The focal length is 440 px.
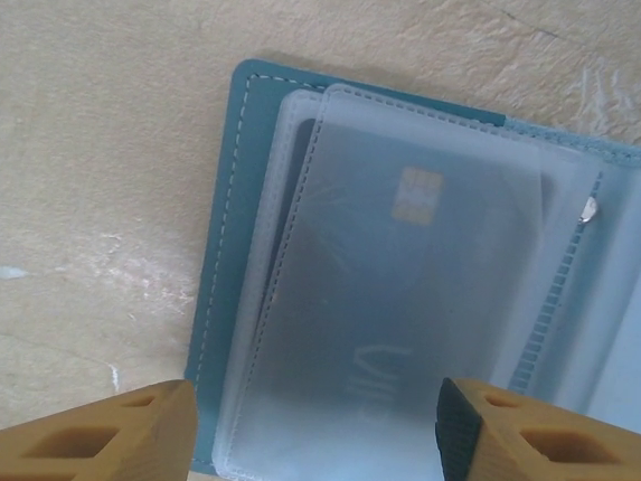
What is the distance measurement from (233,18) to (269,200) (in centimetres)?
4.0

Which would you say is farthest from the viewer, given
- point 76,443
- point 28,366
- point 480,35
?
point 28,366

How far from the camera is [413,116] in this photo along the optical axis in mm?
90

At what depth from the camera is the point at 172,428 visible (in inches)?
3.16

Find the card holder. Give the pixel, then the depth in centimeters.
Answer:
[220,256], 10.2 centimeters

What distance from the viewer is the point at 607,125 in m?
0.096

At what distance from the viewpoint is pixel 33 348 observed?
11.7cm

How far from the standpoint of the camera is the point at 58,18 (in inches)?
3.83

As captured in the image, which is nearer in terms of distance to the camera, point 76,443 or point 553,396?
point 76,443

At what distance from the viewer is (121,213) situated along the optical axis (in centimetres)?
10.7

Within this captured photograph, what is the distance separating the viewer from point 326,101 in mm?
91

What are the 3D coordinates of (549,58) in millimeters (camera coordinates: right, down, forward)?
(49, -39, 94)

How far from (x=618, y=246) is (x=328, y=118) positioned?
6.9 centimetres

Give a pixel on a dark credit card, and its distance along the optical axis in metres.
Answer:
(408,300), 0.099 metres

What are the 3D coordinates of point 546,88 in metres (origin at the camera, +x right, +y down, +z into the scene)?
(0.049, -0.033, 0.095)

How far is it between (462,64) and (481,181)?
2.6 cm

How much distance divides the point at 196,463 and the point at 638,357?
11.2 centimetres

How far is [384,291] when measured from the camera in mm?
98

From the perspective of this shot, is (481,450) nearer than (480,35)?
Yes
